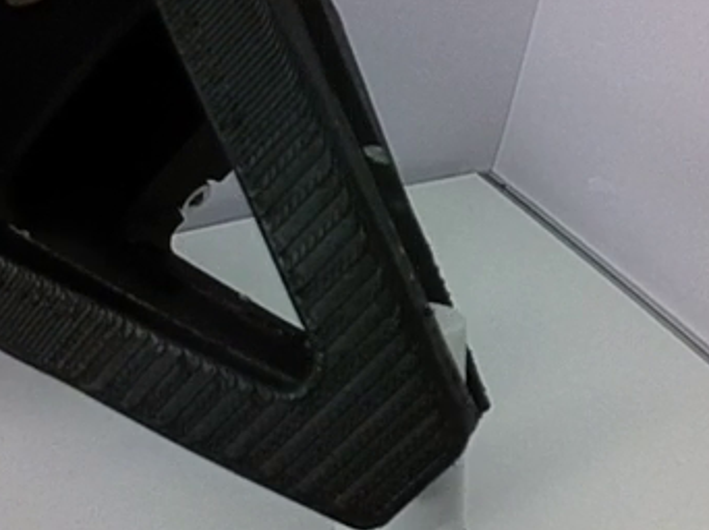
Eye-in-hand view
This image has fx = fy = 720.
The real-world distance between the spot at pixel (293, 487) and the spot at pixel (674, 481) is approximately 56.3cm.
The direct distance between the spot at pixel (558, 479) and the spot at pixel (374, 44) works out to 48.1cm.
Depth comparison of the spot at pixel (674, 481) and the spot at pixel (293, 487): the farther is the spot at pixel (674, 481).
The spot at pixel (481, 495) lies at a distance from the spot at pixel (42, 392) of about 34.7cm.
Comparing the spot at pixel (139, 495) and the spot at pixel (374, 44), the more distant object is the spot at pixel (374, 44).
The spot at pixel (42, 392) lies at roughly 52.1cm from the camera.
